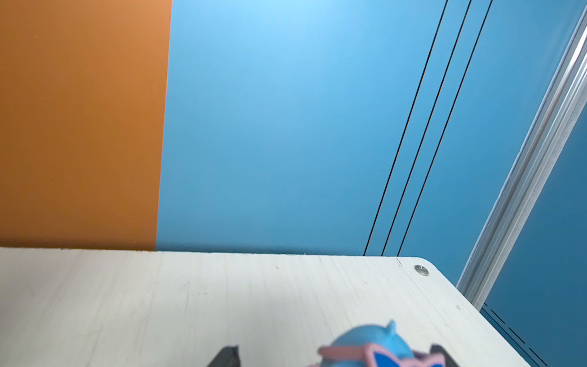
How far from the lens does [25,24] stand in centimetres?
31.5

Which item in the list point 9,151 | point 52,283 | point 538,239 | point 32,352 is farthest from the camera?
point 538,239

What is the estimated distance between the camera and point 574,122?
44.5 centimetres

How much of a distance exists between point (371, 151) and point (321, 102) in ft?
0.350

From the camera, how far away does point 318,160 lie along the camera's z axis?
16.99 inches

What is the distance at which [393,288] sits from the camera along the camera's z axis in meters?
0.219

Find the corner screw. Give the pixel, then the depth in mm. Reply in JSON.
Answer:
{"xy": [421, 271], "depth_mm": 245}

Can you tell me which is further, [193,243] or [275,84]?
[193,243]

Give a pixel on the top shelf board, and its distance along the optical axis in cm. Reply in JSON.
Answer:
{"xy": [146, 307], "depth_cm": 16.7}

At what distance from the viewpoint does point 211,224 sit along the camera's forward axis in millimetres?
434

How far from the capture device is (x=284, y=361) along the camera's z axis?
150 mm

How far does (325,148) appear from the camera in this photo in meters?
0.426

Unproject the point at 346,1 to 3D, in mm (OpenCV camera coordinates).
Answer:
(65, -203, 359)

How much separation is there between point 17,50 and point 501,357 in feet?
1.536

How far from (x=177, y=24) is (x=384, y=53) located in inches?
9.65

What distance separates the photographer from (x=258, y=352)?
15.2cm

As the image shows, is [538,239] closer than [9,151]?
No

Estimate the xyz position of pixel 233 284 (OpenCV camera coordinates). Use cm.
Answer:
(-3.6, 5.9, 19.3)

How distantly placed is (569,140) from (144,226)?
0.665 m
